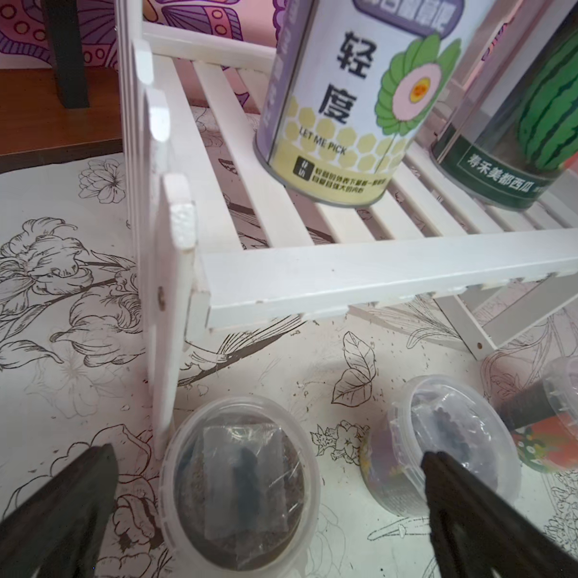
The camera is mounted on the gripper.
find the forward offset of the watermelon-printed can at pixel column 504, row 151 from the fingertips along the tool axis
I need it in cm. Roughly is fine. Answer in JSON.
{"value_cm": 13}

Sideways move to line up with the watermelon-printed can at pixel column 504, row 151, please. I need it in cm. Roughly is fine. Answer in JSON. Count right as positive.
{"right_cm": 13}

